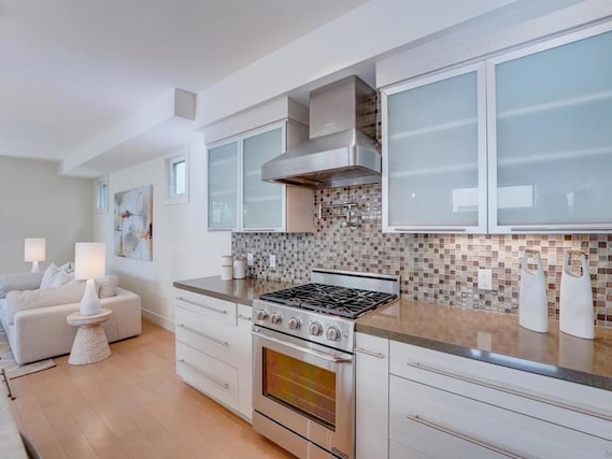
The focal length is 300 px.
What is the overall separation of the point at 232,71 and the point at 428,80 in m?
1.65

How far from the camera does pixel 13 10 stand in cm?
185

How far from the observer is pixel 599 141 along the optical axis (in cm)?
120

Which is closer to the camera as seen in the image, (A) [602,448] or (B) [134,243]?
(A) [602,448]

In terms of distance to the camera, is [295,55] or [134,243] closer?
[295,55]

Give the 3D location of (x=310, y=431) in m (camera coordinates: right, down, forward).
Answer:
(0.03, 1.15, 1.72)

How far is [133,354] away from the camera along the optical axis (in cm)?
344

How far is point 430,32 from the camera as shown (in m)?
1.52

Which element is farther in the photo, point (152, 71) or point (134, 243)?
point (134, 243)

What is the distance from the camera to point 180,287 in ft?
8.69

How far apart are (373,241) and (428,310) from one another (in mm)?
607

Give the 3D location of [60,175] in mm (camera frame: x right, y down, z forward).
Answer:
(-4760, -1048, 6021)

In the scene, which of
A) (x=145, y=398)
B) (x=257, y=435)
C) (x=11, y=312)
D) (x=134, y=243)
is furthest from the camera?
(x=134, y=243)

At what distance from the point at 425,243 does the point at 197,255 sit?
281 centimetres

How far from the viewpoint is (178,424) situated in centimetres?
220

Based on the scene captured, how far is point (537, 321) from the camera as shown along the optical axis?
53.7 inches

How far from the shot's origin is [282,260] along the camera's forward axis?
2.74m

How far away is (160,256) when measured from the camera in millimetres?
4412

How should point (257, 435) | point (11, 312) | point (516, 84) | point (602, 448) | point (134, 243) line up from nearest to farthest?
point (602, 448) → point (516, 84) → point (257, 435) → point (11, 312) → point (134, 243)

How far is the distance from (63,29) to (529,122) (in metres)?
2.82

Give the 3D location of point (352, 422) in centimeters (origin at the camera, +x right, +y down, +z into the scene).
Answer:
(24, 100, 155)

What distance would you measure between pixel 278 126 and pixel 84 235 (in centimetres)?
606

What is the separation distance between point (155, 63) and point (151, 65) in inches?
1.7
